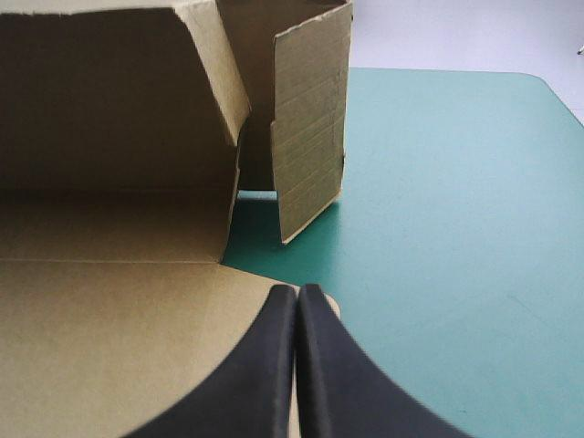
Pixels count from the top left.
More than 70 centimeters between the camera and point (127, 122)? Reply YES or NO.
NO.

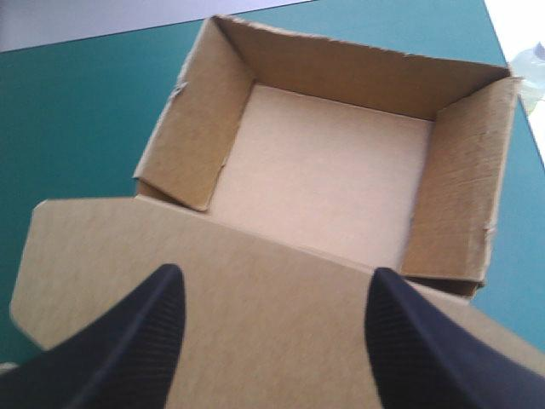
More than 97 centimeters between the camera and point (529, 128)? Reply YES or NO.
NO.

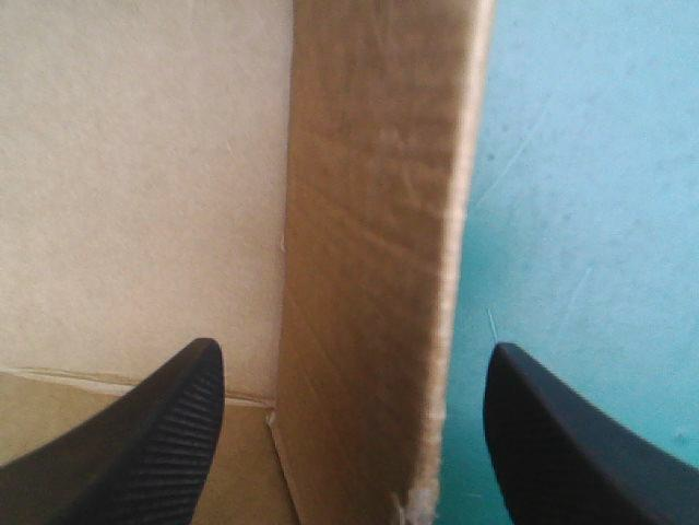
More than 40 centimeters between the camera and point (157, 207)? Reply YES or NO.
NO.

